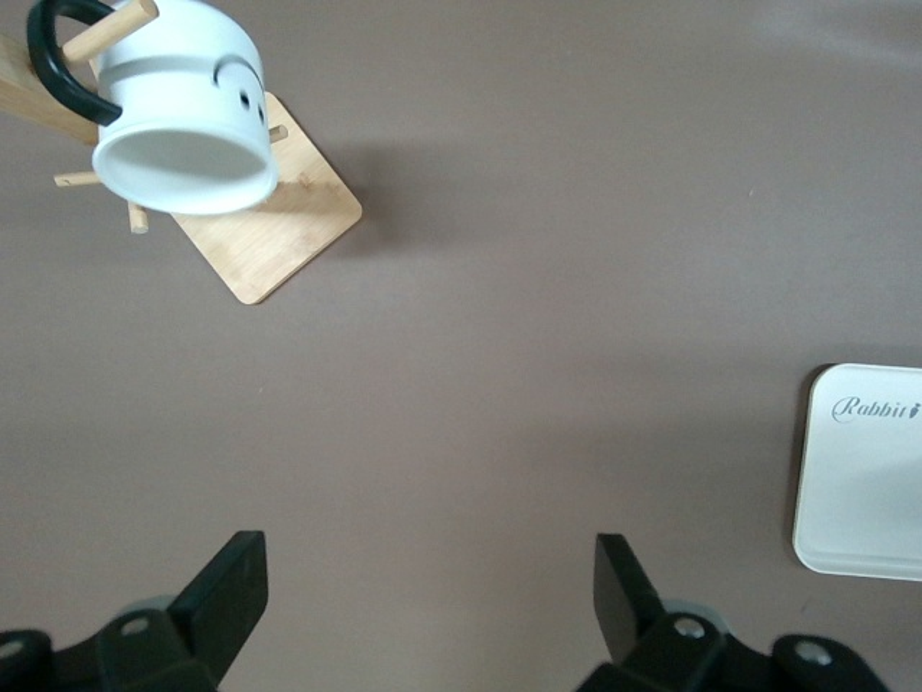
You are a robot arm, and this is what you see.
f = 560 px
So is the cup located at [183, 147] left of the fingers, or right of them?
Left.
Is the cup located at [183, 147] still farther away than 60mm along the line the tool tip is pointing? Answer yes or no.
Yes.
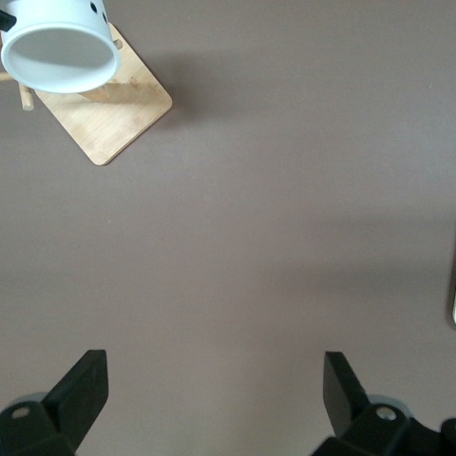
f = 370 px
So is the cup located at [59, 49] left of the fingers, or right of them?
Left.
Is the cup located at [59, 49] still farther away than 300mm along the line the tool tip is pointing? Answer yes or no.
No.
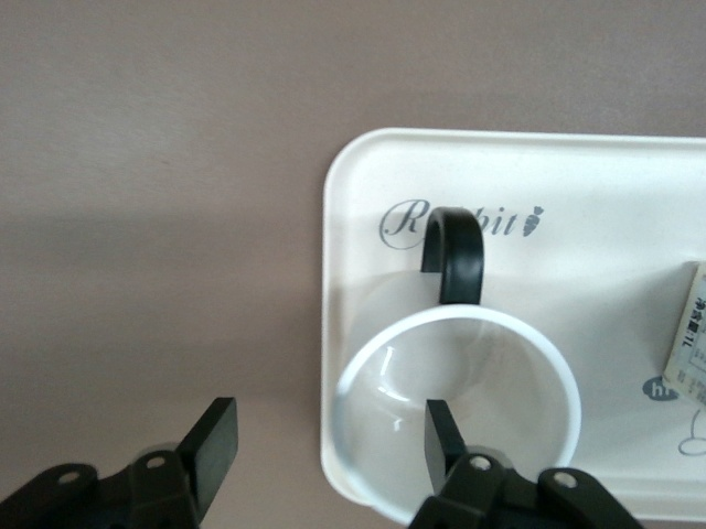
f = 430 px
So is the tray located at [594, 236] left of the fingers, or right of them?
Right.
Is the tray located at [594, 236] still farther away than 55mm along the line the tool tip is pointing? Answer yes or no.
Yes.
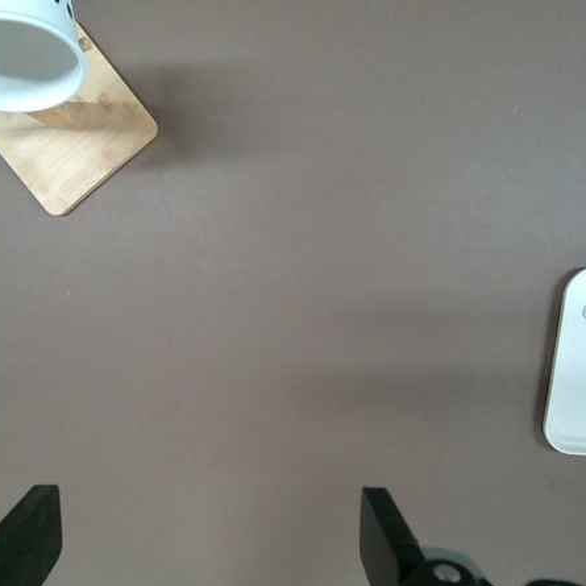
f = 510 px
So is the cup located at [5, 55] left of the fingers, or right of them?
Left.
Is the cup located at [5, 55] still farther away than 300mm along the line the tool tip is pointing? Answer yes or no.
No.
